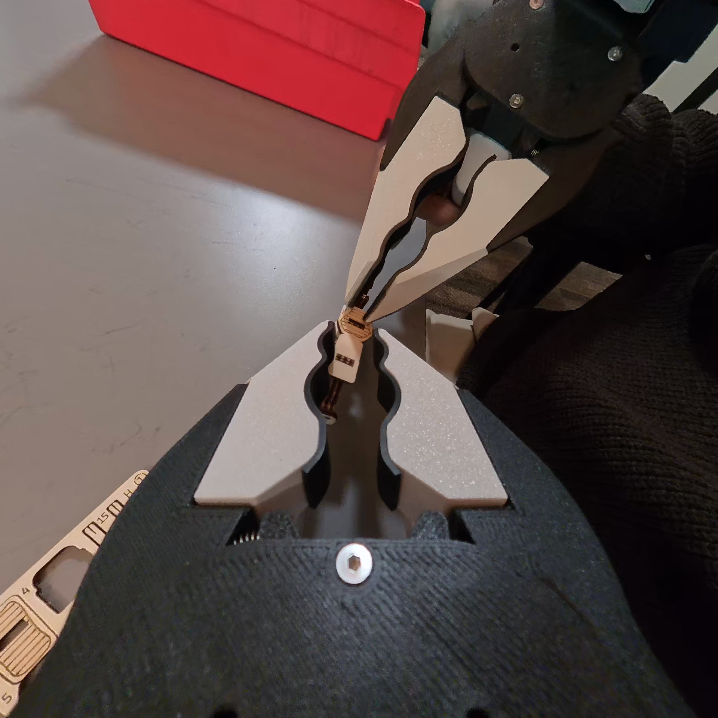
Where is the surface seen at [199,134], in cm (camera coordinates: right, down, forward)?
(-13.2, -18.6, 24.9)

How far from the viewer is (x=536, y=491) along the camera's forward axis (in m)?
0.066

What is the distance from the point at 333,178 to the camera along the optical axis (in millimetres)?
274

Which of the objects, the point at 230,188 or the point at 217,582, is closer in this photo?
the point at 217,582

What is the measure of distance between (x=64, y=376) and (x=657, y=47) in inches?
11.52

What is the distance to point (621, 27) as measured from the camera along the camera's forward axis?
0.406 ft

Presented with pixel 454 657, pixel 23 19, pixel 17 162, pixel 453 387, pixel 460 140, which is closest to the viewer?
pixel 454 657

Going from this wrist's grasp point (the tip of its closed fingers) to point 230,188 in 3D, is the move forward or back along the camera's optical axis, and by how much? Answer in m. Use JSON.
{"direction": "forward", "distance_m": 0.078}

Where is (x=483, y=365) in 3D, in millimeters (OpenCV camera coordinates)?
(111, 6, 267)

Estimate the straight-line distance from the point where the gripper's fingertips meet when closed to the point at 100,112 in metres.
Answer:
0.271

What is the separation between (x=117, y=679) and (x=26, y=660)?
117 mm

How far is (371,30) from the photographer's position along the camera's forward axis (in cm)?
24.3

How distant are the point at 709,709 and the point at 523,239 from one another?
192.8 cm

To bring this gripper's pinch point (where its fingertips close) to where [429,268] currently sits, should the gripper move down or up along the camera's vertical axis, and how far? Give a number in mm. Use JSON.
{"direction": "up", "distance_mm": 27}

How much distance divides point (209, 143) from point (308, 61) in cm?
11.8

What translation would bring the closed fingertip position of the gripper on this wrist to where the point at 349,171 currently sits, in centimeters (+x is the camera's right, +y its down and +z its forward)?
(-0.9, -16.3, 13.2)

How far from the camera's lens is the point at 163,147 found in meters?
0.229

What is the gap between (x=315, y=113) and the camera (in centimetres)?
30.5

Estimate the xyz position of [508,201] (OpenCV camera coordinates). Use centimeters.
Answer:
(6.7, -7.0, 13.5)

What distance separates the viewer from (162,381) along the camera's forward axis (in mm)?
154

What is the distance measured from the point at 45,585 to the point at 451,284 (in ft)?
4.574

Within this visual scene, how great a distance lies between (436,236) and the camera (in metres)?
0.138

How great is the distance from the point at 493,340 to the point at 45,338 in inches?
12.47

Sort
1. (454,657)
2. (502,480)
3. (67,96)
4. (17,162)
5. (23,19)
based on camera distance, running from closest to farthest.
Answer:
1. (454,657)
2. (502,480)
3. (17,162)
4. (67,96)
5. (23,19)

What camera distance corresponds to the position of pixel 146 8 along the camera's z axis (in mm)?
250

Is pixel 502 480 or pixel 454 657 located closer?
pixel 454 657

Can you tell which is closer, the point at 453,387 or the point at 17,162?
the point at 453,387
